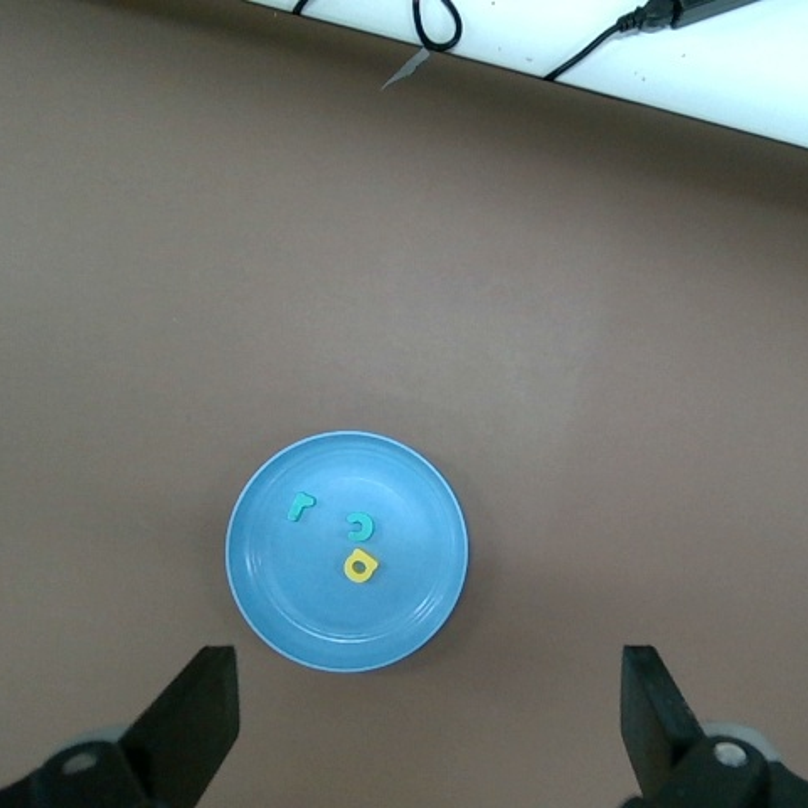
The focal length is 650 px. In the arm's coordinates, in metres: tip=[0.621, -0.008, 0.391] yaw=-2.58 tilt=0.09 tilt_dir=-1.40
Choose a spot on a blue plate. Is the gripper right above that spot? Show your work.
Blue plate: pixel (342, 495)
Where the gripper would land: (445, 486)
Offset right in the image ≈ -0.089 m
Offset up in the image ≈ -0.008 m
Image right, in the arm's axes = (cos(yaw), sin(yaw)) = (cos(-2.58), sin(-2.58)) = (-0.846, -0.533)
Image up, in the arm's axes = (-sin(yaw), cos(yaw)) = (0.533, -0.846)
Move = offset right × image right + offset up × image up = -0.089 × (-0.846, -0.533) + (-0.008) × (0.533, -0.846) = (0.071, 0.054) m
Goal = tip + move = (0.621, -0.008) + (0.071, 0.054) = (0.692, 0.046) m
Distance to move = √(0.071² + 0.054²) = 0.089 m
Lined up (within 0.02 m)? 0.089 ≥ 0.02, so no
